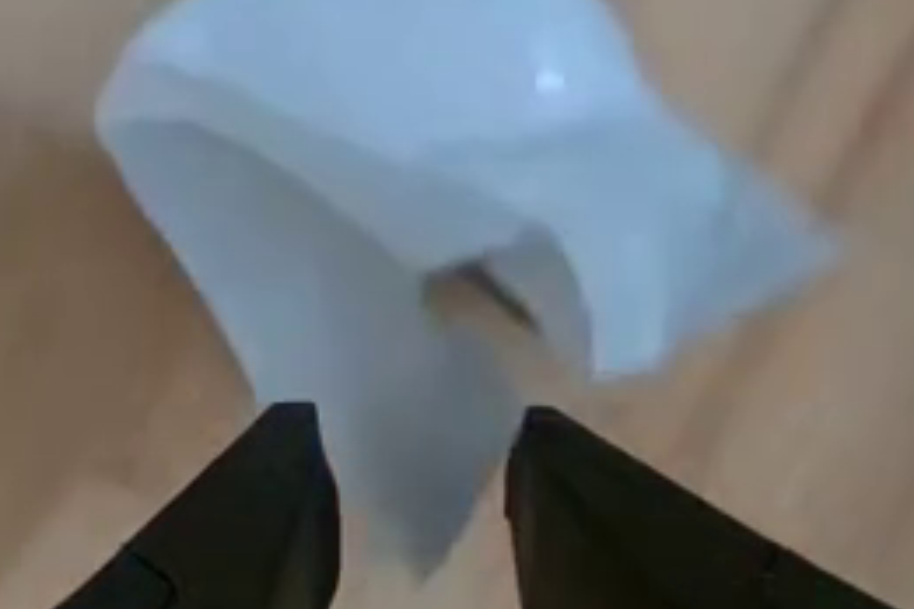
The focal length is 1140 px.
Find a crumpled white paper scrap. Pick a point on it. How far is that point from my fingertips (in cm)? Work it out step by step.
Where the fingertips would meet: at (425, 458), depth ≈ 11.0 cm
Crumpled white paper scrap: at (418, 197), depth ≈ 13.4 cm
Ahead = object depth - fingertip depth = 13.4 - 11.0 = 2.4 cm
Right of the fingertips ≈ 0.1 cm
Down from the fingertips ≈ -2.6 cm
Distance = √(ahead² + right² + down²) = √(2.4² + 0.1² + (-2.6)²) = 3.5 cm
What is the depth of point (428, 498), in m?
0.141
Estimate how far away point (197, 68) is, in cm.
13.0
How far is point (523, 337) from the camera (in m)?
0.143
